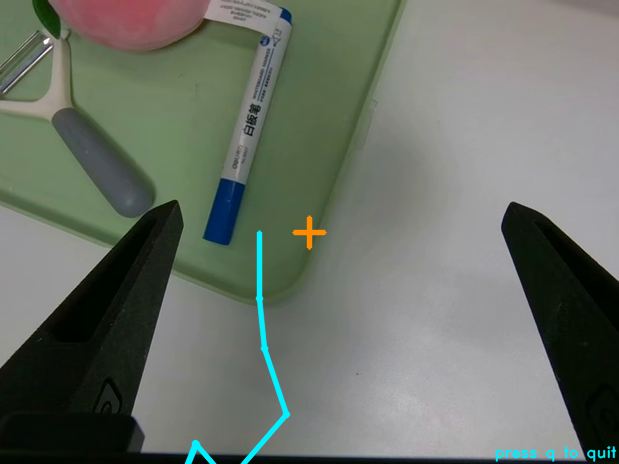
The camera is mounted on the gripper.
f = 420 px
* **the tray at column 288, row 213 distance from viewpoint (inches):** 10
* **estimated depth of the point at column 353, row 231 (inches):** 10
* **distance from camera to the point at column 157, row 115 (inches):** 11
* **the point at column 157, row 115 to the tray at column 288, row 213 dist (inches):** 4
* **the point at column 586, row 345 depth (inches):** 3
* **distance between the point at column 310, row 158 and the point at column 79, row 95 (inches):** 6
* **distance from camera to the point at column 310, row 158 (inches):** 10
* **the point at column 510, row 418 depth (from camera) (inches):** 9
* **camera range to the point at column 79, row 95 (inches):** 11
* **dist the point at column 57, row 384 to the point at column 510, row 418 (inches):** 10
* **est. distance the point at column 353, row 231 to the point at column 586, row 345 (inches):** 7
